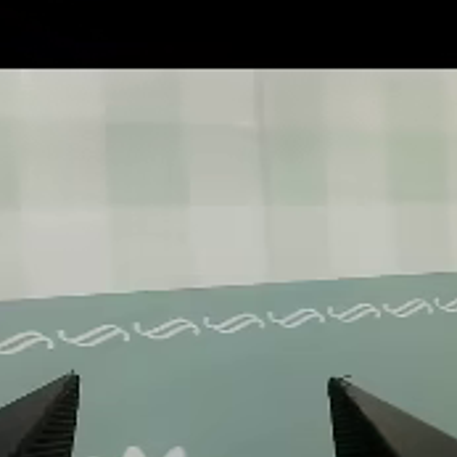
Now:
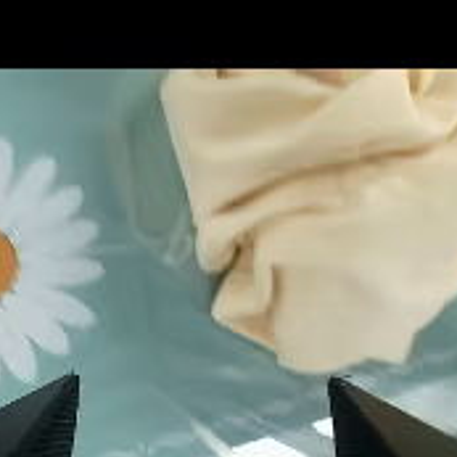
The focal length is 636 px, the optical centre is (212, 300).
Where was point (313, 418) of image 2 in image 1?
out of view
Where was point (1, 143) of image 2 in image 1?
[176, 456]
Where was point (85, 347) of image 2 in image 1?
out of view
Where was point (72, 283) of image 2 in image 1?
out of view
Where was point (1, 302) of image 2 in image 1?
out of view
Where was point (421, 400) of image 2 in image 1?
out of view
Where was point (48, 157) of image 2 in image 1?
out of view
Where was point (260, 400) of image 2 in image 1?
out of view
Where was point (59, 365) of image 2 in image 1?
out of view
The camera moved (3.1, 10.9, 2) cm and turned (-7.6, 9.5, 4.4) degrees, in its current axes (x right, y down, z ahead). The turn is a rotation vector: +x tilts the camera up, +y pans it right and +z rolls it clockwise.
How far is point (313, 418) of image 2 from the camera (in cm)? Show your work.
Same point in image 1: out of view, so can't triangulate
Depth ≈ 39.6 cm
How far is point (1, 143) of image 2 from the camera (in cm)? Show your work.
Same point in image 1: (176, 456)
Lens distortion: small
Without the rotation = (176, 456) rotated by (7.6, -9.5, -4.4) degrees = (79, 378)
Shift in y = 378 − 143 = 235 px
Pixels from centre = 378 − 300 = 78 px
Depth = (focal length × move down − pixels from centre × move ahead) / shift = (636 × 10.9 − 78 × 2) / 235 = (6932.4 − 156) / 235 = 6776.4 / 235 = 28.8 cm
